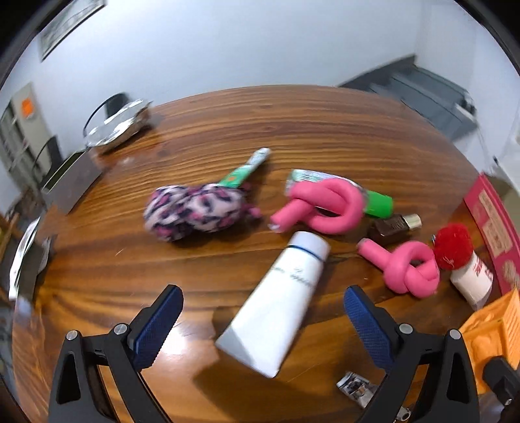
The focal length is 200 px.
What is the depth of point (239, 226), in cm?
17.9
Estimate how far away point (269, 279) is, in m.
0.128
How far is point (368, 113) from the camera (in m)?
0.346
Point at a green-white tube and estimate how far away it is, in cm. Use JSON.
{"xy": [244, 171], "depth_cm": 19.0}
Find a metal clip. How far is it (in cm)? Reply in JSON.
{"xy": [354, 388], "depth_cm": 9.0}
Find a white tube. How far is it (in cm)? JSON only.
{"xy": [279, 302], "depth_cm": 11.7}
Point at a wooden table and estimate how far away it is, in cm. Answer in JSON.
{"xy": [325, 129], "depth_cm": 28.4}
